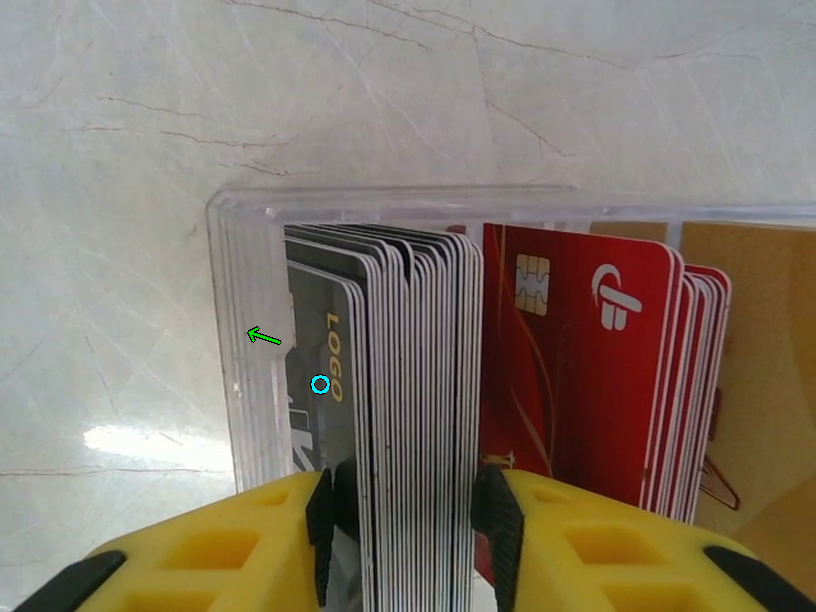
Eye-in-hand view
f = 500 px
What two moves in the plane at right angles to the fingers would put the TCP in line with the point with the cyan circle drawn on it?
16mm left / 20mm up
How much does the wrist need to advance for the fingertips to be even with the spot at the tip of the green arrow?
48mm
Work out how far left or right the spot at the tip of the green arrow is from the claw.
42mm left
